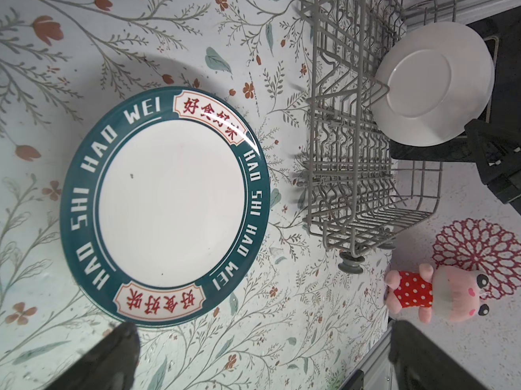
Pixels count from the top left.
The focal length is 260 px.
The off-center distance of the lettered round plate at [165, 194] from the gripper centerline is 9 cm to the left.
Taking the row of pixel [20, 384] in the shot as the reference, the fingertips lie above it.
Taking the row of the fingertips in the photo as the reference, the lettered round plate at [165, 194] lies above it.
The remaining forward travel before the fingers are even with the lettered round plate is 13 cm.
